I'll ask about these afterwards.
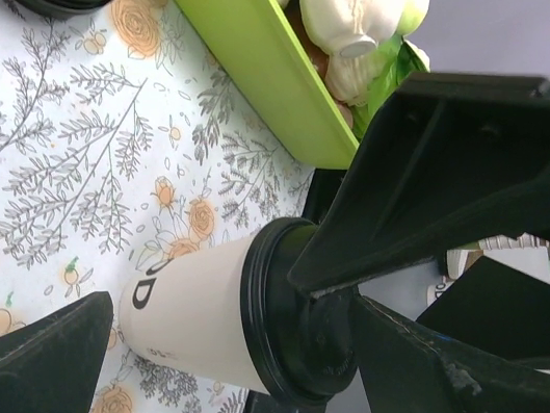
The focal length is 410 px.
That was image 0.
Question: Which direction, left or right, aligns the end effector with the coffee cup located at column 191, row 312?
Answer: left

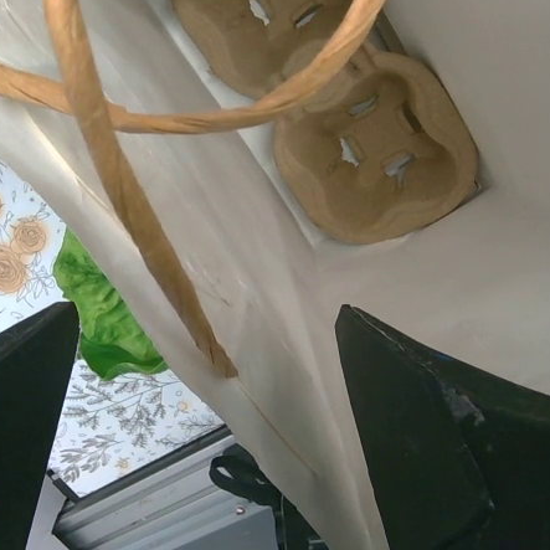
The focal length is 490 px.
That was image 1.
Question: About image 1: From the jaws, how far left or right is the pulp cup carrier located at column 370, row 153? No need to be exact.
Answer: right: 10 cm

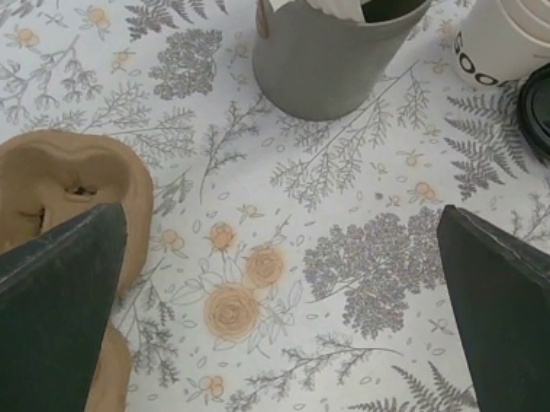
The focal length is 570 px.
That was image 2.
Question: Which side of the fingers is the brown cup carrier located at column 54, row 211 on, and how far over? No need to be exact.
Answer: left: 16 cm

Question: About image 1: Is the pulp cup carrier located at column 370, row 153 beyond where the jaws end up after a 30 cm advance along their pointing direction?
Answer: no

